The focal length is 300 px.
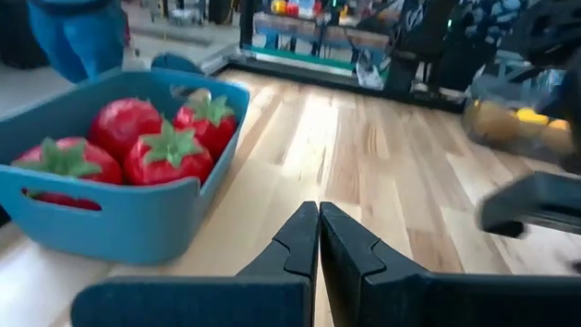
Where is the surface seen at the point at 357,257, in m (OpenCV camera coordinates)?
(0.015, 0.020, 0.064)

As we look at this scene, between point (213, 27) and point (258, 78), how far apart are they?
5594 millimetres

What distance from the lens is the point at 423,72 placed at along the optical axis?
614 millimetres

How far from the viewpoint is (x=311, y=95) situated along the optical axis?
0.584m

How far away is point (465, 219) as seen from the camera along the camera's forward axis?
312 millimetres

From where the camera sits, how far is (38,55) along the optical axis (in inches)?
113.68

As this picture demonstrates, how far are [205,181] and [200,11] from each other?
6205mm

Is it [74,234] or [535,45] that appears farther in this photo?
[535,45]

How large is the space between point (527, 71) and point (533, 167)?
23.1 centimetres

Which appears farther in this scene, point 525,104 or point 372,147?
point 525,104

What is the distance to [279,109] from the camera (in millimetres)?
499

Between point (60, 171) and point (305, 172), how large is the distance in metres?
0.227

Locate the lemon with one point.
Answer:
(530, 115)

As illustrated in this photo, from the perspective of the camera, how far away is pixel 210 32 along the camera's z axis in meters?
5.279

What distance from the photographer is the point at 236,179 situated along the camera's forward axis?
0.317 metres

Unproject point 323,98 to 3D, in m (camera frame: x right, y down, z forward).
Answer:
(0.064, -0.125, 0.577)

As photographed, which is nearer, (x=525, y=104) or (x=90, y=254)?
(x=90, y=254)

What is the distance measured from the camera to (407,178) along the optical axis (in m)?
0.368
